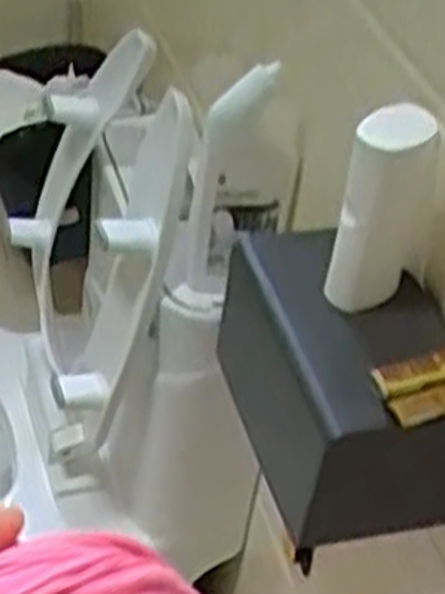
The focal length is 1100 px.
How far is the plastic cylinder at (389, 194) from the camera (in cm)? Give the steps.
Endpoints: (407, 102), (366, 310)
Physical size ~ 13.7 cm
Size in the image = sqrt((407 - 366)**2 + (310 - 102)**2) = 212 px
Distance = focal length * physical size / size in the image = 1100 * 13.7 / 212 = 71.1 cm
